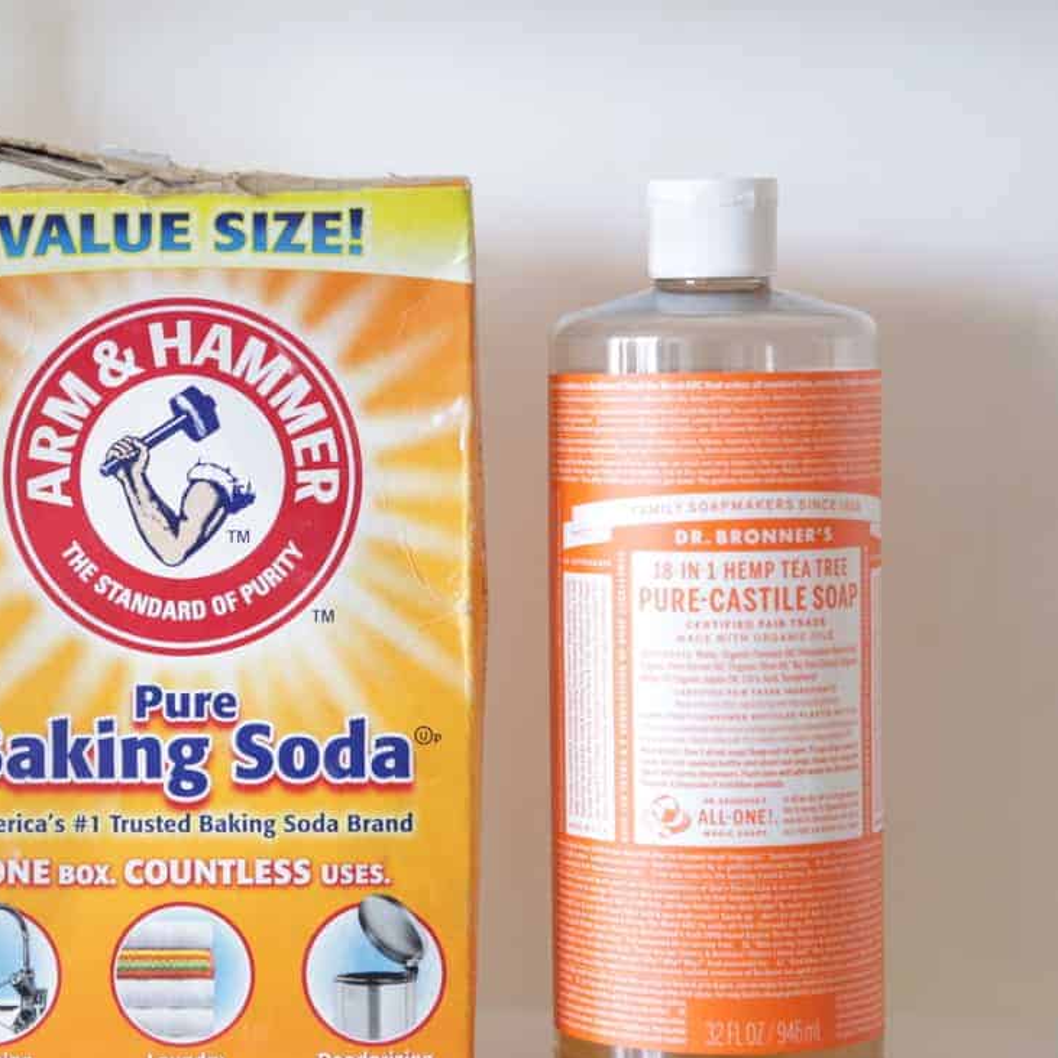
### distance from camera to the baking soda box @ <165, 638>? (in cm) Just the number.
81.0

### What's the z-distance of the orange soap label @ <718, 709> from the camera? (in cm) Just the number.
79.5

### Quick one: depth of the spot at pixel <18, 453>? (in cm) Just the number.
80.7

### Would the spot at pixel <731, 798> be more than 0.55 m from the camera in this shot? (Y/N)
Y

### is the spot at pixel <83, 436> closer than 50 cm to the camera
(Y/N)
N

